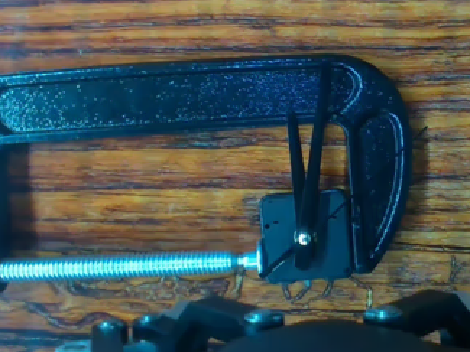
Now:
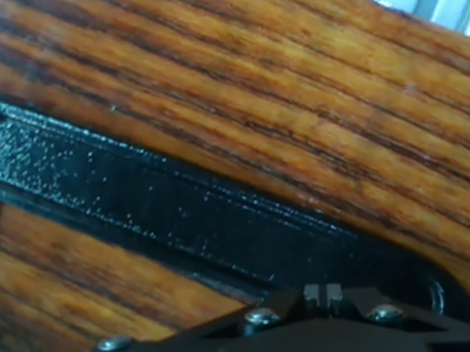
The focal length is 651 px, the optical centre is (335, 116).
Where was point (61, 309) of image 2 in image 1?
[103, 212]
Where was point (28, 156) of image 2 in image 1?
[34, 107]
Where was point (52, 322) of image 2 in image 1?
[100, 225]
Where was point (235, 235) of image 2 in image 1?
[202, 96]
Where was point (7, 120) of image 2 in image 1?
[9, 89]
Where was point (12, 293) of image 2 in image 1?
[62, 218]
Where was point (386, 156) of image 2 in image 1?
[282, 3]
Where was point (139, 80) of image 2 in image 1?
[91, 25]
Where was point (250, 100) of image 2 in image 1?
[174, 5]
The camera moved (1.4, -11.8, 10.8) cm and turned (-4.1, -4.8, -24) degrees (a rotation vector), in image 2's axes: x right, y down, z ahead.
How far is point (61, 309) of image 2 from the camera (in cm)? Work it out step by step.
Match in image 1: (103, 212)
Lens distortion: small
Corrected for the turn = (103, 212) rotated by (4.1, 4.8, 24) degrees = (153, 76)
Shift in y = 76 - 309 = -233 px
Pixels from centre = 76 - 116 = -40 px
Depth = (focal length * move down - pixels from centre * move ahead) / shift = (651 * (-11.8) - (-40) * 10.8) / (-233) = (-7681.8 - (-432)) / (-233) = -7249.8 / (-233) = 31.1 cm
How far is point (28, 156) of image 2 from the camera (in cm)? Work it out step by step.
Match in image 1: (34, 107)
Lens distortion: small
Corrected for the turn = (34, 107) rotated by (4.1, 4.8, 24) degrees = (132, -45)
Shift in y = -45 - 156 = -201 px
Pixels from centre = -45 - 116 = -161 px
Depth = (focal length * move down - pixels from centre * move ahead) / shift = (651 * (-11.8) - (-161) * 10.8) / (-201) = (-7681.8 - (-1738.8)) / (-201) = -5943 / (-201) = 29.6 cm
